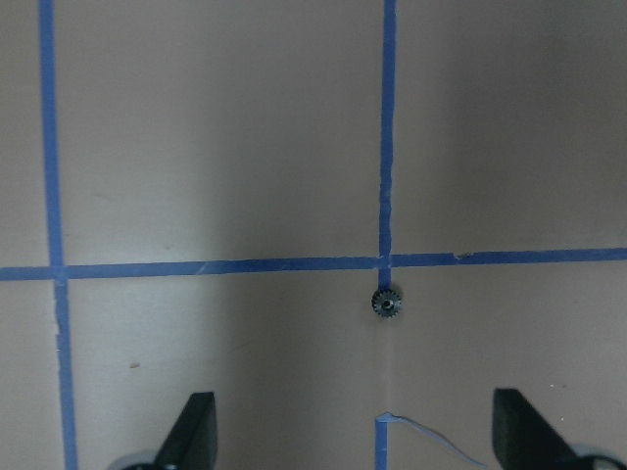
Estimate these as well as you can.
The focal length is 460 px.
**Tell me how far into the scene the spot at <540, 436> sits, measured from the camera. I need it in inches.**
It's about 4.5 inches away.

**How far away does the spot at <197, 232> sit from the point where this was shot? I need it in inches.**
12.9 inches or so.

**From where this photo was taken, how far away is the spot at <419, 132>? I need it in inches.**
It's about 12.8 inches away.

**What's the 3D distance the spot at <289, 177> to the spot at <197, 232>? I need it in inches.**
~3.0 inches

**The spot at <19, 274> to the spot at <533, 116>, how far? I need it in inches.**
Around 15.1 inches, point to point.

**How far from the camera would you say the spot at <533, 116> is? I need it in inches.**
Roughly 13.0 inches from the viewpoint.

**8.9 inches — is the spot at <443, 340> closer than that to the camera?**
no

